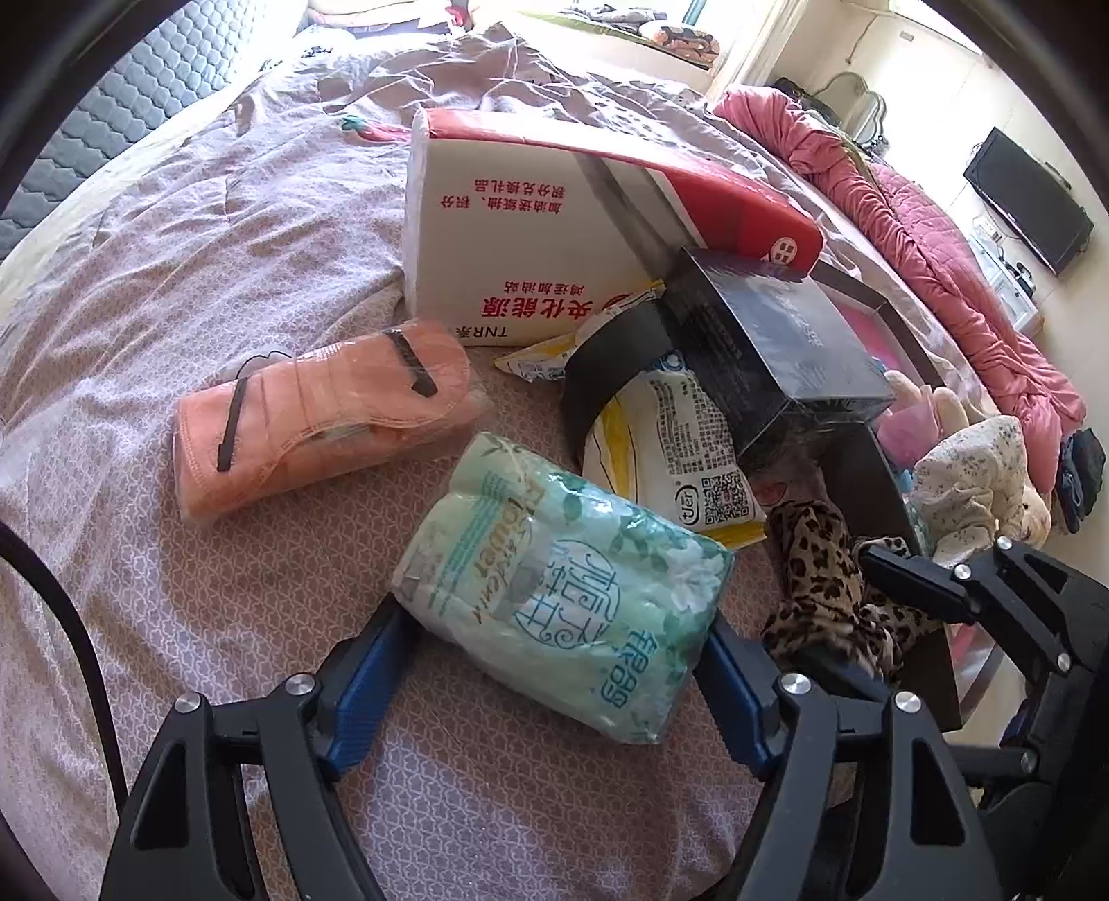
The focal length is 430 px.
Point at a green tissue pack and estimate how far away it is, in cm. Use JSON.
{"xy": [561, 590], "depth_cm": 9.0}
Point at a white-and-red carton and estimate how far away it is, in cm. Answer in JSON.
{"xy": [527, 229], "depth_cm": 11.9}
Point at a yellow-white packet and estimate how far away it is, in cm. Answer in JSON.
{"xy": [665, 443], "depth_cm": 12.5}
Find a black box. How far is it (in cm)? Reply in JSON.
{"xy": [769, 339], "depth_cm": 11.5}
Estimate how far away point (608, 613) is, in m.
0.088
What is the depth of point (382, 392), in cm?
11.0
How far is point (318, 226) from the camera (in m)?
0.162
